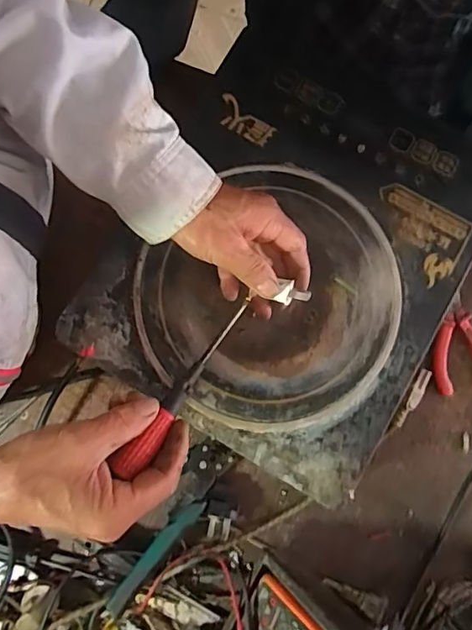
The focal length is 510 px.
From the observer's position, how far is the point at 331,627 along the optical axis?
1.438ft

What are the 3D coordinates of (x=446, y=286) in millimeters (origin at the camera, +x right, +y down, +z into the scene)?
(202, -29, 500)

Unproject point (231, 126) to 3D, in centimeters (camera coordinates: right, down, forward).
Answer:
(-0.5, -19.2, 50.6)

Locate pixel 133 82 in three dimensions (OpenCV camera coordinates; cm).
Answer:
(-7.2, -16.3, 34.5)

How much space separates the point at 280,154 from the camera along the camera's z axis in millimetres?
508

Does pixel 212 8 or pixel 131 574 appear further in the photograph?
pixel 212 8

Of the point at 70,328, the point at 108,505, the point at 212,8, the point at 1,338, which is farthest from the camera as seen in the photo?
the point at 212,8

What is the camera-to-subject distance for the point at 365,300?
491 millimetres

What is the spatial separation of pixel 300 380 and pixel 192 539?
20.2 cm

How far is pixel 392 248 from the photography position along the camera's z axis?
49.8 cm

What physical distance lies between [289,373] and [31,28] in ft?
1.129

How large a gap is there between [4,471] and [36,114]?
0.782 feet

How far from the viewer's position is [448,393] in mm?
553

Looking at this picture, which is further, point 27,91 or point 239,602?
point 239,602

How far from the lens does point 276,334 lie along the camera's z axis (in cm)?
48.7

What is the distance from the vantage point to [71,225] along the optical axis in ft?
1.850

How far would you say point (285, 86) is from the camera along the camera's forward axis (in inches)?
20.41

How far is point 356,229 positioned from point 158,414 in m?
0.263

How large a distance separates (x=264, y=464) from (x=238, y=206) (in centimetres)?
24.0

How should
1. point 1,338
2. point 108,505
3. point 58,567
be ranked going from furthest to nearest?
1. point 58,567
2. point 1,338
3. point 108,505

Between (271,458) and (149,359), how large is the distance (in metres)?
0.143

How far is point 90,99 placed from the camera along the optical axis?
34.0 cm

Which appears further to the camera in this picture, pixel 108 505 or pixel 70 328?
pixel 70 328
